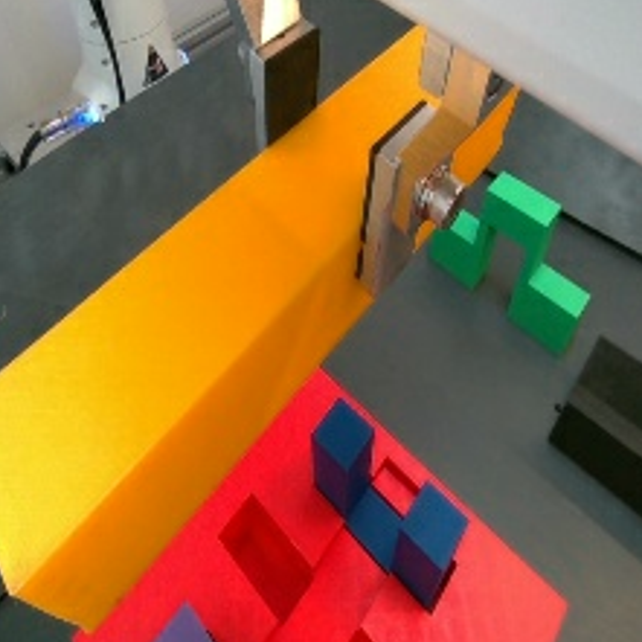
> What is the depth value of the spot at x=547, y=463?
40.7 cm.
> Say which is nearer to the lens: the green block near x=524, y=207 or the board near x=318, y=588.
The board.
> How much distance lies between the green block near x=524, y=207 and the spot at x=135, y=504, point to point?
40.5 cm.
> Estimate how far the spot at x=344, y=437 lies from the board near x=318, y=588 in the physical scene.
8.5 cm.
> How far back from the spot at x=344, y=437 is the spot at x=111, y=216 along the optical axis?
10.4 cm.
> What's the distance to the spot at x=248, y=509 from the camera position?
34.7 cm.
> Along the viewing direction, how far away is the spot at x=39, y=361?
11.4 cm.
